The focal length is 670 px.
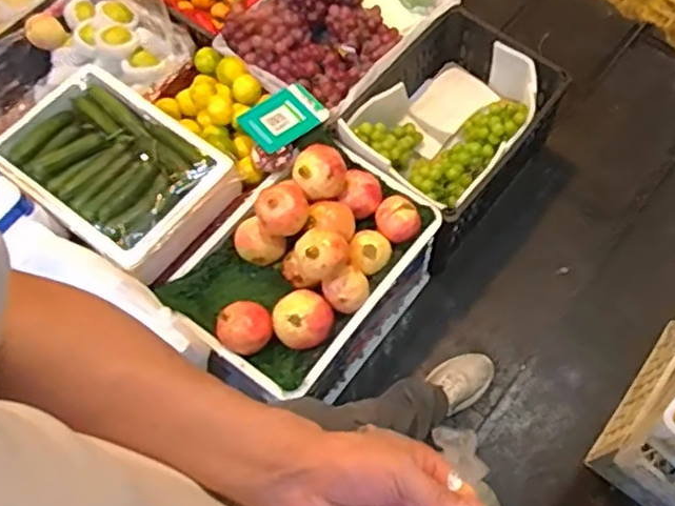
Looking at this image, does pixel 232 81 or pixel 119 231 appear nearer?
pixel 119 231

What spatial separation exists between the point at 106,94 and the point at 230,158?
0.334 m

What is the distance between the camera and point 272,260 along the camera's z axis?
1382mm

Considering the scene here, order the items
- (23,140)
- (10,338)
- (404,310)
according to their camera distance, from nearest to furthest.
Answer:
1. (10,338)
2. (23,140)
3. (404,310)

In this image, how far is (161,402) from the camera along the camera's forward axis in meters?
0.429

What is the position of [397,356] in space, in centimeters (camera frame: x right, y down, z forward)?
(14.4, 24.7, 159.3)

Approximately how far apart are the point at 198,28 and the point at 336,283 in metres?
0.803

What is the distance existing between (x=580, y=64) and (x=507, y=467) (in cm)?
116.6

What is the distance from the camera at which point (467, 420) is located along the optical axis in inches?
59.09

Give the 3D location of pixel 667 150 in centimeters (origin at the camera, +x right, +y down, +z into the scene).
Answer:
(89.0, -27.8, 173.5)

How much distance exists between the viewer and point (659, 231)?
1645mm

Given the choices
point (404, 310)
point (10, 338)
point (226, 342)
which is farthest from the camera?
point (404, 310)

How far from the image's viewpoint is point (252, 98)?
1.529 m

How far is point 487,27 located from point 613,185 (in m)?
0.524

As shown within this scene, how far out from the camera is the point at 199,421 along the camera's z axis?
43.2 centimetres

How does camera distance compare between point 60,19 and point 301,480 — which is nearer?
point 301,480

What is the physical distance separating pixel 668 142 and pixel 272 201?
1141 mm

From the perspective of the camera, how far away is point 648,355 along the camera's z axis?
58.74 inches

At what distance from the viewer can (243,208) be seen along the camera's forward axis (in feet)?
4.627

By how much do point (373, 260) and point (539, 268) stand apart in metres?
0.528

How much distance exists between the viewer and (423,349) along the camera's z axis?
5.120 ft

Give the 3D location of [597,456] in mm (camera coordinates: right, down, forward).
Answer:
(562, 441, 1383)

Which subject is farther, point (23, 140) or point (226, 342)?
point (23, 140)
